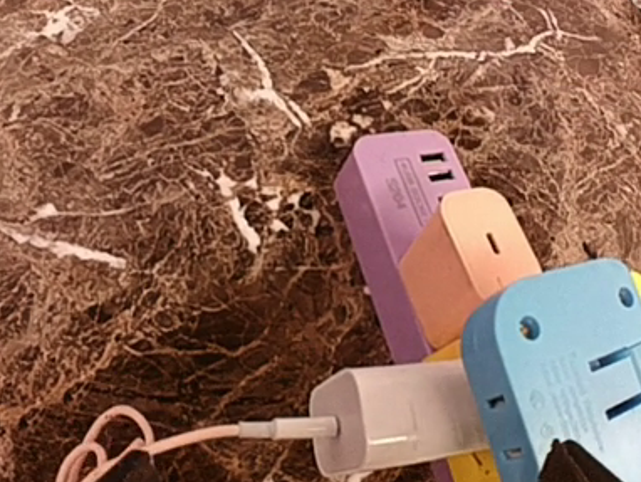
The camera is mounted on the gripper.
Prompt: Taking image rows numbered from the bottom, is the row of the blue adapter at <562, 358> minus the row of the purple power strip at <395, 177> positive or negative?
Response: negative

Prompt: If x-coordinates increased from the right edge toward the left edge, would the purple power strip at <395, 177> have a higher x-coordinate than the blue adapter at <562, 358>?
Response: yes

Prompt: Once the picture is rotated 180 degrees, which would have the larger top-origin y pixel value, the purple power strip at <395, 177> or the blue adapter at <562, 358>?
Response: the purple power strip

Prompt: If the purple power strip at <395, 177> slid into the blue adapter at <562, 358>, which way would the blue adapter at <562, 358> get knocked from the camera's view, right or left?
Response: right

